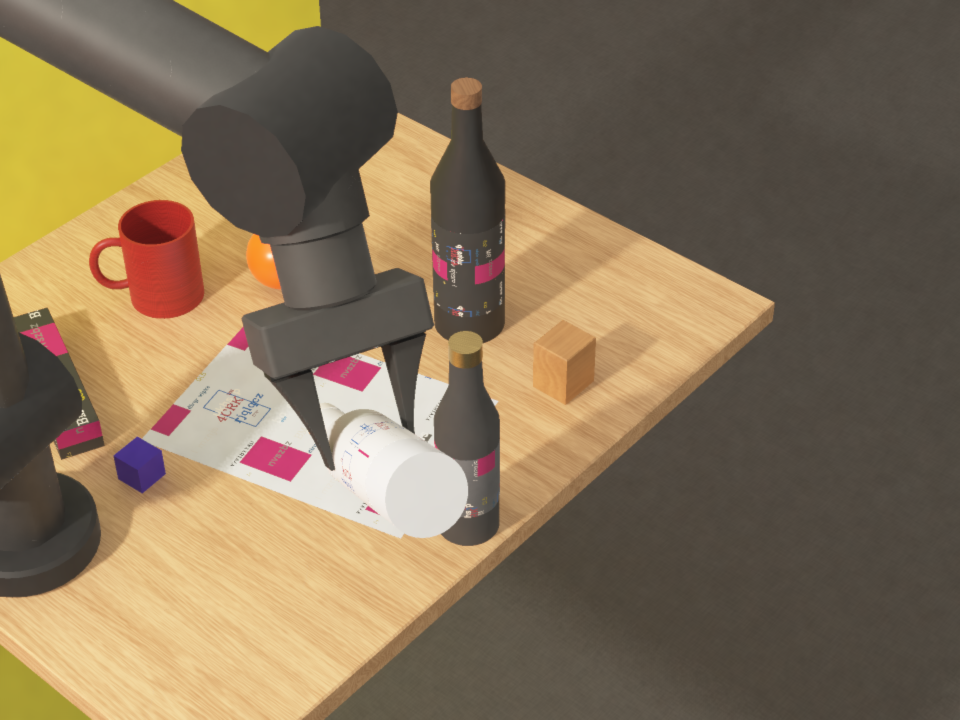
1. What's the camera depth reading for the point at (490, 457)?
162 centimetres
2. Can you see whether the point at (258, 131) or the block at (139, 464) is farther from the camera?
the block at (139, 464)
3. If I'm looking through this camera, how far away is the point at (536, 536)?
287 centimetres
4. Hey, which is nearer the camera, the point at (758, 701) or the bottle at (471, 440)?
the bottle at (471, 440)
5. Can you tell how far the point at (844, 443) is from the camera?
302 centimetres
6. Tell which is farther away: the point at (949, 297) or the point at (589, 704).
the point at (949, 297)
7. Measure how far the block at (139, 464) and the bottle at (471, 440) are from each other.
35 centimetres
